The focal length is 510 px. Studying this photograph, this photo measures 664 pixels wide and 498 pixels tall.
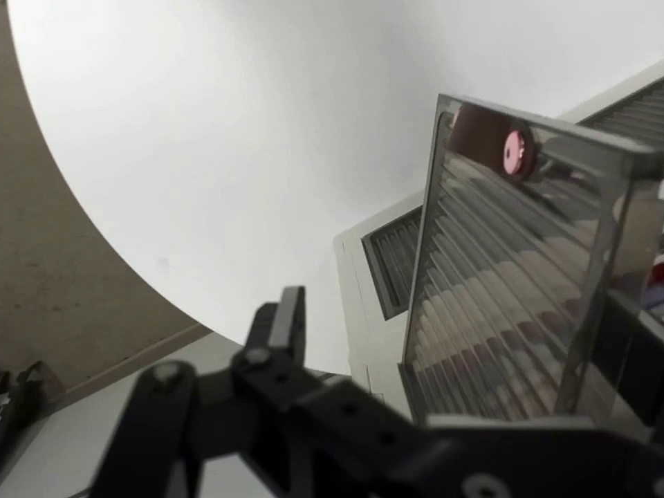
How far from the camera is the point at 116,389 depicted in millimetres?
1492

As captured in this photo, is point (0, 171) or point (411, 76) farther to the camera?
point (0, 171)

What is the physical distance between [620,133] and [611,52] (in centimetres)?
14.7

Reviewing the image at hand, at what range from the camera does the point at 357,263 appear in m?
0.584

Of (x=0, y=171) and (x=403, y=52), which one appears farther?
(x=0, y=171)

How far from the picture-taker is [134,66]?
593 mm

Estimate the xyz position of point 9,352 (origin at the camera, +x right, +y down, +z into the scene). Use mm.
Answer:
(-1053, 338, 1692)

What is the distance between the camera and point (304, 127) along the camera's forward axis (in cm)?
62.4

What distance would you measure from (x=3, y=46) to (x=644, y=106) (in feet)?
4.896

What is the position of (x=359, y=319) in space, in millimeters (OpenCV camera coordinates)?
(26, 66, 474)

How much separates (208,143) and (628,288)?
1.839ft

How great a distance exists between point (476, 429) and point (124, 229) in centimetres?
64.7

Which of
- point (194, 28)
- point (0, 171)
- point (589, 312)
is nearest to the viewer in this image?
point (589, 312)

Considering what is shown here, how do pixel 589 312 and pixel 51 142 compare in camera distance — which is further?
pixel 51 142

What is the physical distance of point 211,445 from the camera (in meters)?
0.112

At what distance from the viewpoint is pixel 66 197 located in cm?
149.9

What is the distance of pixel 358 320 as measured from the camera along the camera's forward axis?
0.476m

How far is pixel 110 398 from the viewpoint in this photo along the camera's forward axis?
4.765 feet

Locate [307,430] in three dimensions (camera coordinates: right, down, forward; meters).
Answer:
(-0.004, 0.033, 0.092)

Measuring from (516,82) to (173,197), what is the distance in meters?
0.449

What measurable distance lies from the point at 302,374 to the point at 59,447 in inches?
58.55

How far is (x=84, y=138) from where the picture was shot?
62.4cm

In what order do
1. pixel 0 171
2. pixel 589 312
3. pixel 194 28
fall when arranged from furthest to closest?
pixel 0 171
pixel 194 28
pixel 589 312
